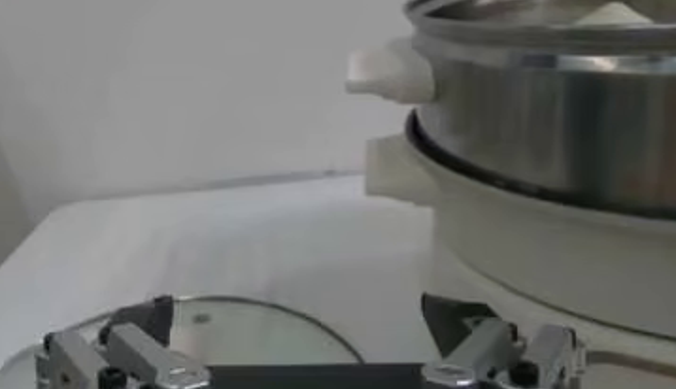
The distance between the lens and the spot at pixel (x=414, y=272) is 52.1 cm.
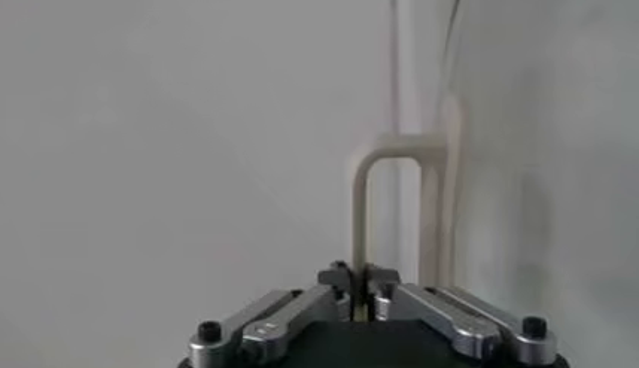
The distance between the lens and the spot at pixel (x=502, y=347) is 15.7 cm.
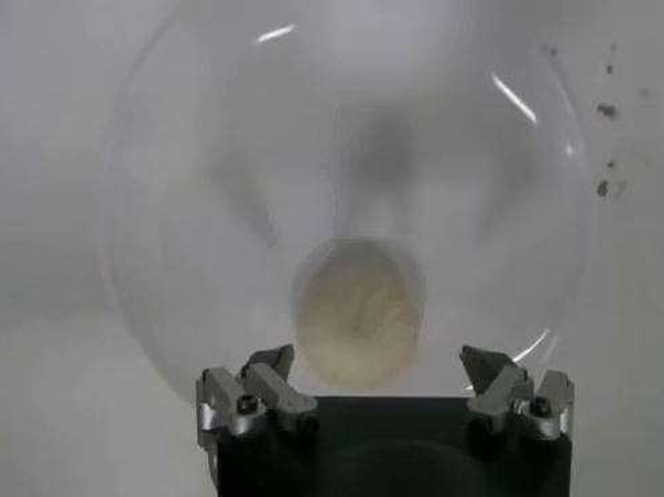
The distance between the lens and the spot at pixel (x=114, y=458) is 30.0 cm.
